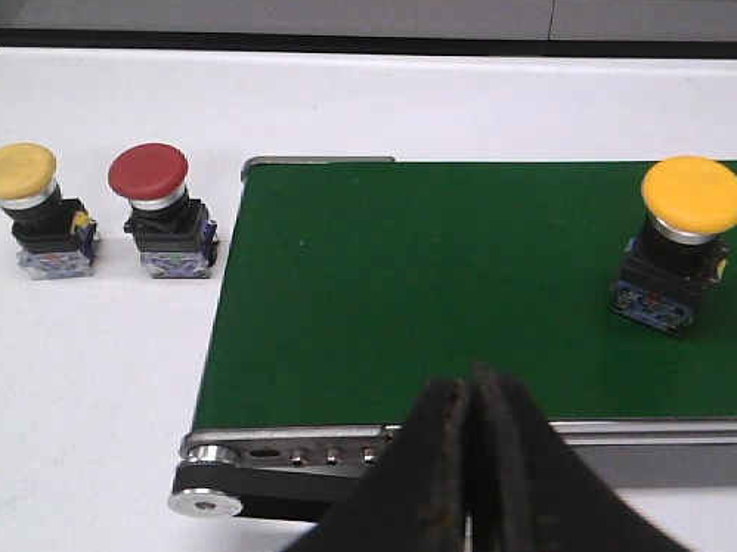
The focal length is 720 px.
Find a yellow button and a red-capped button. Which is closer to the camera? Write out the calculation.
Yellow button: at (693, 194), depth ≈ 27.5 cm
Red-capped button: at (148, 171), depth ≈ 36.6 cm
Compare the depths: 27.5 < 36.6
Closer: yellow button
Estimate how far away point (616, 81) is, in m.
0.539
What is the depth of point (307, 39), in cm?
55.2
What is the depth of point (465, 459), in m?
0.101
